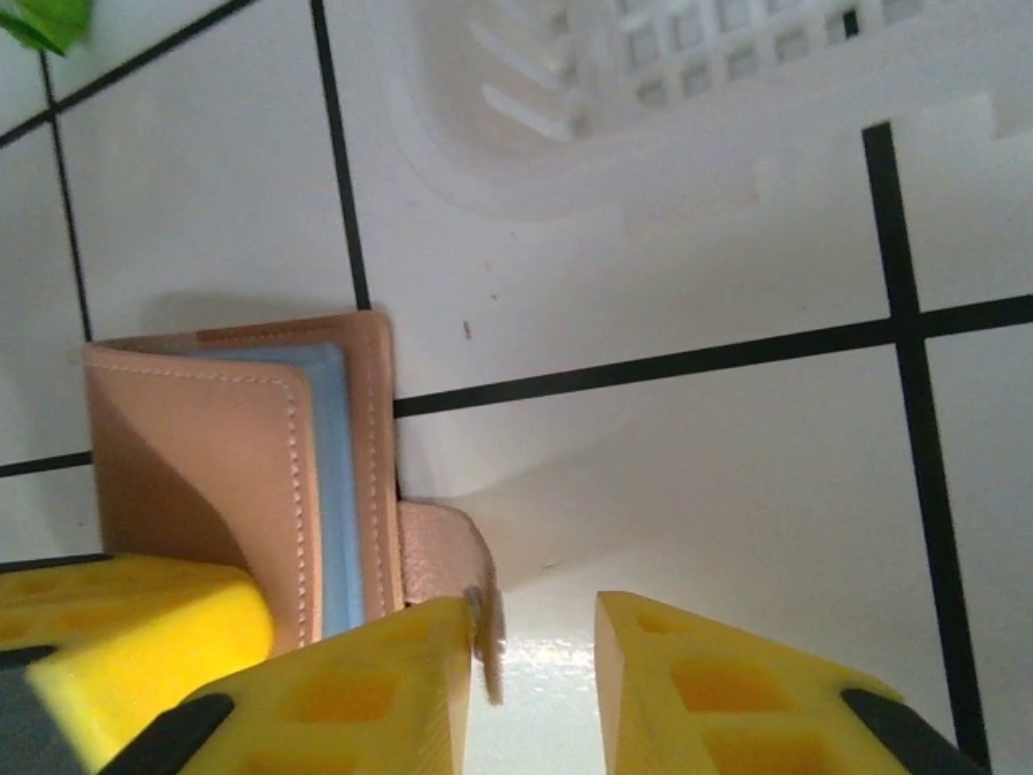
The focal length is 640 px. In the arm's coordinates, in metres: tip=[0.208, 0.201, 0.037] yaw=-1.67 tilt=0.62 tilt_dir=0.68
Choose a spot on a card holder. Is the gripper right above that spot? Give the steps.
Card holder: pixel (205, 439)
Where the gripper would land: (598, 572)
Offset right in the image ≈ -0.080 m
Offset up in the image ≈ 0.024 m
Image right, in the arm's axes = (cos(yaw), sin(yaw)) = (cos(-1.67), sin(-1.67)) = (-0.099, -0.995)
Image up, in the arm's axes = (-sin(yaw), cos(yaw)) = (0.995, -0.099)
Move = offset right * image right + offset up * image up = -0.080 * (-0.099, -0.995) + 0.024 * (0.995, -0.099) = (0.032, 0.077) m
Target = tip + move = (0.208, 0.201) + (0.032, 0.077) = (0.240, 0.278) m
Length of the move = sqrt(0.032^2 + 0.077^2) = 0.083 m
Lined up (within 0.02 m)? 0.083 >= 0.02, so no
